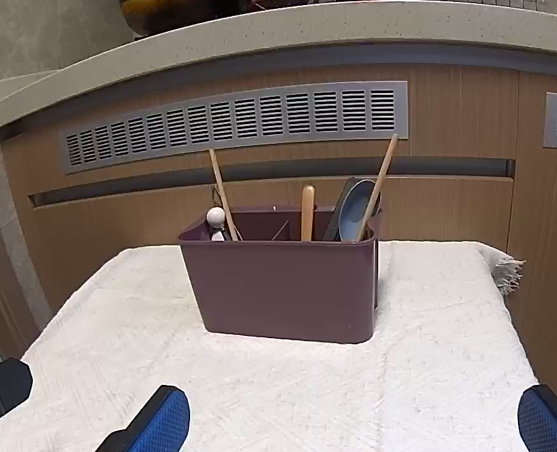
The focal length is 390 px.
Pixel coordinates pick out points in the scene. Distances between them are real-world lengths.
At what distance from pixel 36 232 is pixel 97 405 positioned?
0.58 metres

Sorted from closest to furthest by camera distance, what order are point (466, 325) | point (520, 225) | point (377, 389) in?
point (377, 389) < point (466, 325) < point (520, 225)

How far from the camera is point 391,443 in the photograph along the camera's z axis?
0.23 metres

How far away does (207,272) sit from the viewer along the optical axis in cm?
36.8

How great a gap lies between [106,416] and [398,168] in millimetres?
466

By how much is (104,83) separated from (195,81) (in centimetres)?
15.6

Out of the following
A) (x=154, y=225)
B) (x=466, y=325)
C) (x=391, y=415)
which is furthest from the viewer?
(x=154, y=225)

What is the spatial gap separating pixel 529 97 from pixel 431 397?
1.352ft

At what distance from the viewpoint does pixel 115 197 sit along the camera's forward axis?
649 millimetres

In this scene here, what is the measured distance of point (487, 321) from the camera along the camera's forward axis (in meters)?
0.34

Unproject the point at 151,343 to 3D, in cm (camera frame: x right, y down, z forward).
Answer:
(-14.1, 12.1, 39.3)

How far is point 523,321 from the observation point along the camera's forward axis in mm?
542

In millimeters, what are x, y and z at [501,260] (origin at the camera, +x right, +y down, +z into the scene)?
(323, 45, 502)

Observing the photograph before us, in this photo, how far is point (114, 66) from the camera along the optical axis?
533 millimetres

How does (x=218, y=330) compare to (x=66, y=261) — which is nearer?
(x=218, y=330)

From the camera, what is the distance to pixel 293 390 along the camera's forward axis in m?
0.30

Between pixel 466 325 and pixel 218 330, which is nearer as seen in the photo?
pixel 466 325

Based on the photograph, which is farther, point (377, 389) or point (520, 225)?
point (520, 225)

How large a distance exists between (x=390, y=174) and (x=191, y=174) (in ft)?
1.00

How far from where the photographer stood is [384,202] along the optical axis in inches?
21.12

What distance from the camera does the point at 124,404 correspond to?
0.31m

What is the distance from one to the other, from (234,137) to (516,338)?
0.45 meters

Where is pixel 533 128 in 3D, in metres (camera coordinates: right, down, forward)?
(0.338, -0.145, 0.438)
